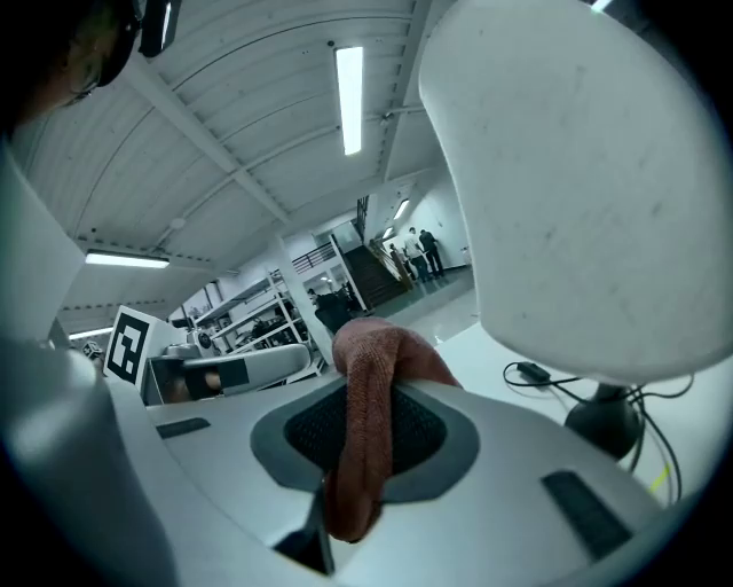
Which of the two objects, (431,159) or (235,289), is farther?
(235,289)

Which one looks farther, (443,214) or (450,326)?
(443,214)

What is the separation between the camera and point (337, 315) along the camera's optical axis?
230.8 cm

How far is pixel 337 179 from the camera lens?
2693 millimetres

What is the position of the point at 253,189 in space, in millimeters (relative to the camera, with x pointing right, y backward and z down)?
(-1433, -1741, -1252)

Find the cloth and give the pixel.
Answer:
[368,401]

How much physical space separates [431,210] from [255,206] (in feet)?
12.543

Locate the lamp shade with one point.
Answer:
(573, 194)

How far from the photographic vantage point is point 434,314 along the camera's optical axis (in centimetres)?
293.3

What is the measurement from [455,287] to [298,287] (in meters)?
3.005

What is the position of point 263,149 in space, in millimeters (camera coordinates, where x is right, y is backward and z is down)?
(-1183, -1450, -1590)

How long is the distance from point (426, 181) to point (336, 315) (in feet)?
11.873

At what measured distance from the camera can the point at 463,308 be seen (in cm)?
252.3

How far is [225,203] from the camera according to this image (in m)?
1.839

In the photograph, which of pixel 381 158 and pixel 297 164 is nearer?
pixel 297 164

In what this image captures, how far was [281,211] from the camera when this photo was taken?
2603 millimetres

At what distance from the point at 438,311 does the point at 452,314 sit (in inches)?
18.34

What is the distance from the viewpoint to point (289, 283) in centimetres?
293.8

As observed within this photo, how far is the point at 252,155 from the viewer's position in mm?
1431
